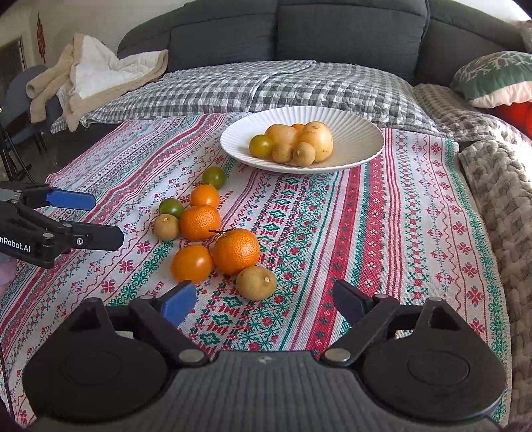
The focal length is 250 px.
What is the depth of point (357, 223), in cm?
22.1
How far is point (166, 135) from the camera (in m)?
0.444
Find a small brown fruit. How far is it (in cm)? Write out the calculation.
Location: (257, 283)
Edges: (237, 290), (275, 275)
Apparent span = √((275 - 237)² + (290 - 275)²) = 41 px
True span ≈ 2.9 cm
Distance = focal length × true span / apparent span = 250 × 2.9 / 41 = 17.7 cm
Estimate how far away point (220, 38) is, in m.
0.851
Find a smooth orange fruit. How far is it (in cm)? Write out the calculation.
Location: (192, 263)
Edges: (182, 248), (200, 282)
Apparent span = √((200 - 182)² + (282 - 248)²) = 38 px
True span ≈ 3.0 cm
Distance = focal length × true span / apparent span = 250 × 3.0 / 38 = 19.7 cm
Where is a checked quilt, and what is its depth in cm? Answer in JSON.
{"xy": [266, 86], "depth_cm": 46.0}
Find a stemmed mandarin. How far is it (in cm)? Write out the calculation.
Location: (236, 251)
Edges: (213, 262), (257, 239)
Apparent span = √((257 - 213)² + (262 - 239)²) = 50 px
True span ≈ 3.8 cm
Distance = focal length × true span / apparent span = 250 × 3.8 / 50 = 19.0 cm
